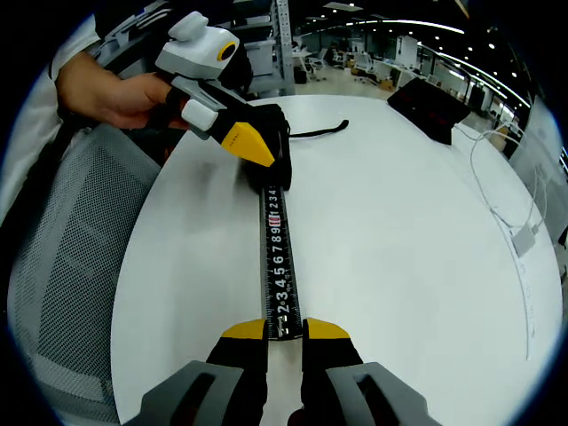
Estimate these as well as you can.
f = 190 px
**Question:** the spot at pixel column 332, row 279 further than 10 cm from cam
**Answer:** yes

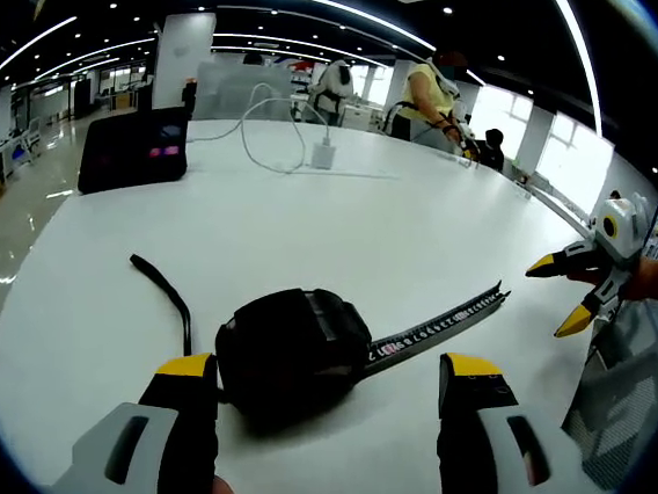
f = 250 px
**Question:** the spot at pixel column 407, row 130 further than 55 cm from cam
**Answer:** yes

